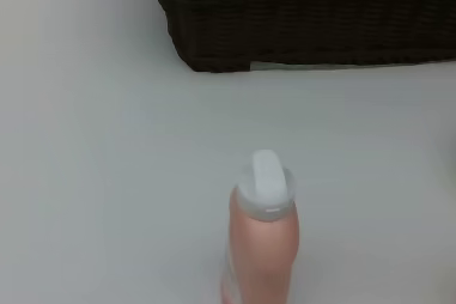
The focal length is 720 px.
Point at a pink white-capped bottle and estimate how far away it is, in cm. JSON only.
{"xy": [263, 254], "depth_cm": 34.1}
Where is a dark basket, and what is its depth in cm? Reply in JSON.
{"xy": [335, 14], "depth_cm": 48.7}
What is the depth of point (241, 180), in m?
0.342
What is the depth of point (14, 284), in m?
0.421
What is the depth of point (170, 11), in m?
0.488
